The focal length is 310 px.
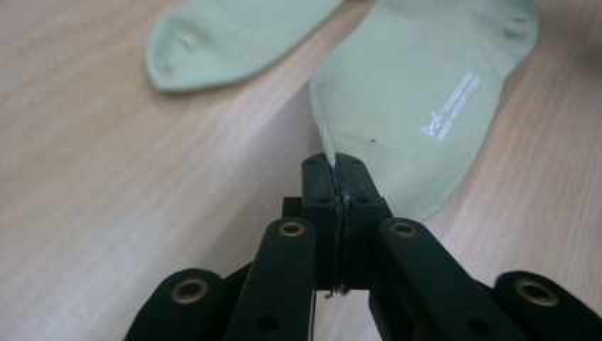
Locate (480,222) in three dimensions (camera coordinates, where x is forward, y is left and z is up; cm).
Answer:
(15.5, -9.2, -2.7)

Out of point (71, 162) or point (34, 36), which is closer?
point (71, 162)

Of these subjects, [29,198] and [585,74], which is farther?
[585,74]

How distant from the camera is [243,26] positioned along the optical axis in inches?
7.66

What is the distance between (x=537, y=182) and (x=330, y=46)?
0.144 m

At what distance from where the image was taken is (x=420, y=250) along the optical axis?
6.4 centimetres

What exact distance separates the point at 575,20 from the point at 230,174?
0.930ft

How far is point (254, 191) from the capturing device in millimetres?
150

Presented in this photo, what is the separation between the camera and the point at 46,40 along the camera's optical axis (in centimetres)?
17.6

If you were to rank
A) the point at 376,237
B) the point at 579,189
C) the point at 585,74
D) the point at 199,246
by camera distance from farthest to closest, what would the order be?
the point at 585,74
the point at 579,189
the point at 199,246
the point at 376,237

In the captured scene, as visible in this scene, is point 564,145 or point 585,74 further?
point 585,74

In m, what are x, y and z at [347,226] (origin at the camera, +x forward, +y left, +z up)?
(0.078, -0.012, -0.014)

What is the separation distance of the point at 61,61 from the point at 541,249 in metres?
0.274

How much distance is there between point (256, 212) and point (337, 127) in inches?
2.32

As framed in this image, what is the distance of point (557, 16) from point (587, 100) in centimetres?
8.1

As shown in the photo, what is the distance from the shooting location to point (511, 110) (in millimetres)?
188

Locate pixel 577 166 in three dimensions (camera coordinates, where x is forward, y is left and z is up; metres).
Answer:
(0.176, -0.160, 0.002)

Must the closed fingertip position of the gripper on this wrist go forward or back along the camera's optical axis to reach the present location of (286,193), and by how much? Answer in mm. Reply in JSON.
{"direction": "forward", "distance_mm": 39}

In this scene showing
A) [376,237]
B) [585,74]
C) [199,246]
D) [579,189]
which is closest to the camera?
[376,237]

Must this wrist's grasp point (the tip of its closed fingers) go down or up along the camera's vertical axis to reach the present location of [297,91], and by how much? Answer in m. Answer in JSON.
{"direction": "up", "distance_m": 0.052}

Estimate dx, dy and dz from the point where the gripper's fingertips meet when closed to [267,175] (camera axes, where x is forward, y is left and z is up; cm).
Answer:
(4.2, 2.7, 0.4)

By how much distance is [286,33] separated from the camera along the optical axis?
0.642 ft

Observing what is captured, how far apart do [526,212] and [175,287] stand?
17.5 cm

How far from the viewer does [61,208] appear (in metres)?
0.138

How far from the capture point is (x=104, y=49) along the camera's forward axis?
178 millimetres

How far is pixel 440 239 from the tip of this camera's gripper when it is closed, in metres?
0.073

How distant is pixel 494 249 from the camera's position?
15.0 centimetres
